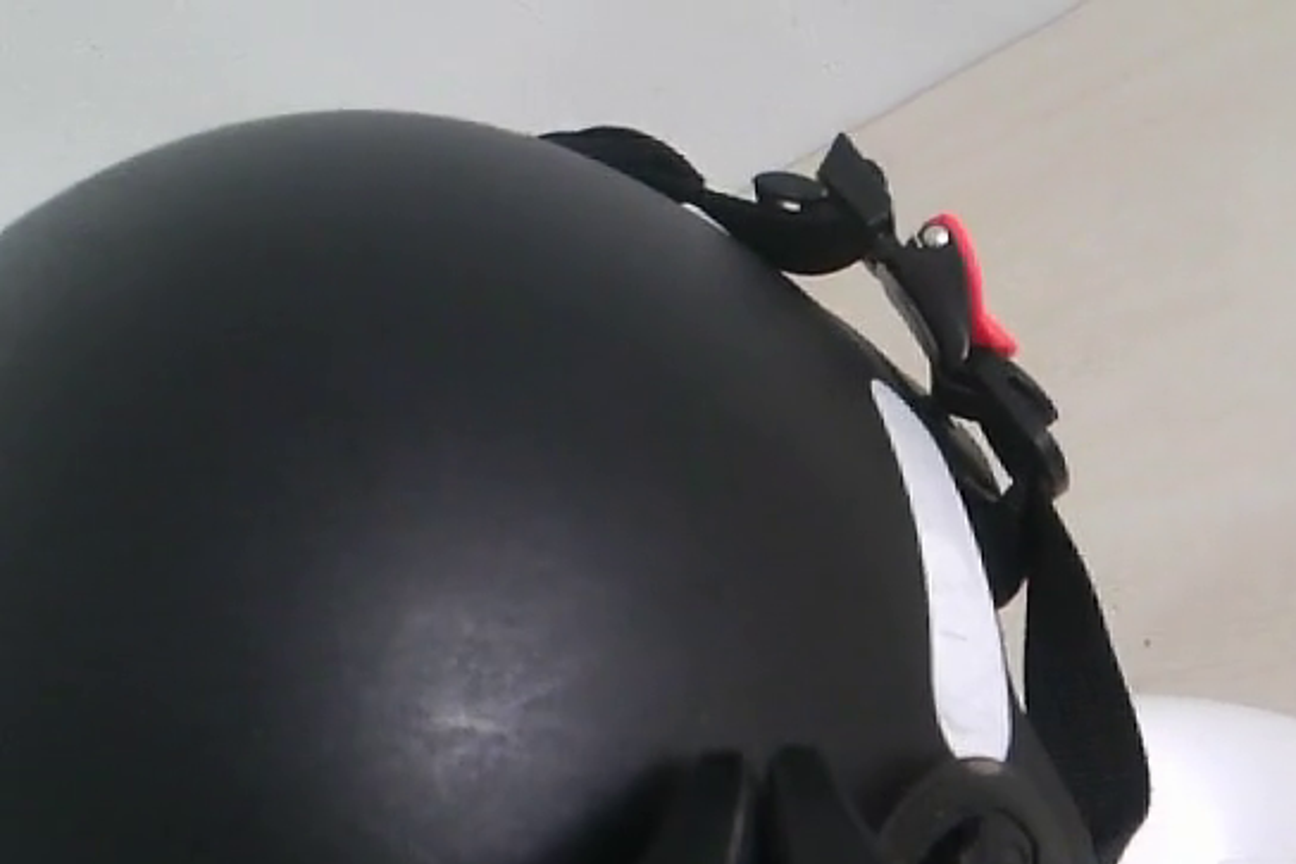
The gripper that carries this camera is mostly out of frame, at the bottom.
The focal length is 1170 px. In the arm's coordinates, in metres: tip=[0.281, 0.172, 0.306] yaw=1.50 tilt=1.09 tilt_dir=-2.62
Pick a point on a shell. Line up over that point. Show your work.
Shell: pixel (430, 524)
Where the gripper would land: (754, 834)
Gap right in the image ≈ -0.003 m
Gap up in the image ≈ 0.023 m
Image right, in the arm's axes = (cos(yaw), sin(yaw)) = (cos(1.50), sin(1.50)) = (0.071, 0.997)
Image up, in the arm's axes = (-sin(yaw), cos(yaw)) = (-0.997, 0.071)
Move = gap right · image right + gap up · image up = -0.003 · (0.071, 0.997) + 0.023 · (-0.997, 0.071) = (-0.023, -0.001) m
New position = tip + move = (0.281, 0.172) + (-0.023, -0.001) = (0.258, 0.171) m
Length of the move = √((-0.023)² + (-0.001)²) = 0.023 m
Lined up before the move (within 0.02 m)? 0.023 ≥ 0.02, so no
